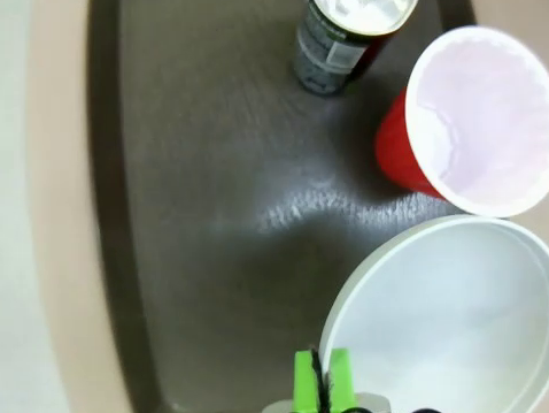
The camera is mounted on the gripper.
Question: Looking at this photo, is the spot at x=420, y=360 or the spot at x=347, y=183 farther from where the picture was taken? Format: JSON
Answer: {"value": "spot at x=347, y=183"}

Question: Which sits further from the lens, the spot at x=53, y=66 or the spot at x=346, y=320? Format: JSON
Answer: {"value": "spot at x=53, y=66"}

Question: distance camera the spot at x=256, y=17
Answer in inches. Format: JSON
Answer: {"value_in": 11.1}

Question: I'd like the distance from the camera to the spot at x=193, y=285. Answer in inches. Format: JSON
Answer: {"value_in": 11.1}

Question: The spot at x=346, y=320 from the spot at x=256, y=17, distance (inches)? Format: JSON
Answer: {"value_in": 8.9}

